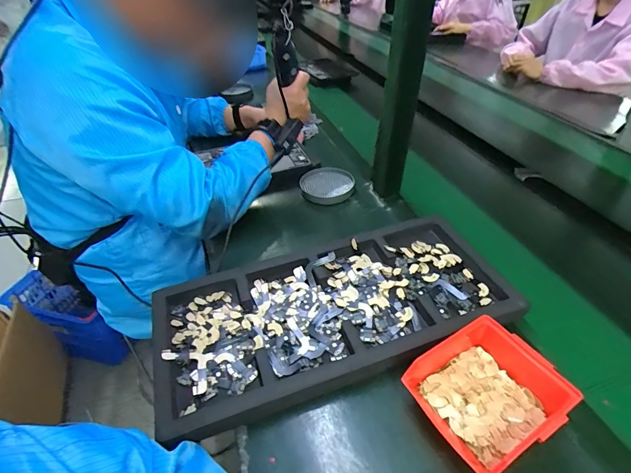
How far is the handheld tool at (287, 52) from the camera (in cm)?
67.8
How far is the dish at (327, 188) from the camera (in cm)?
77.8
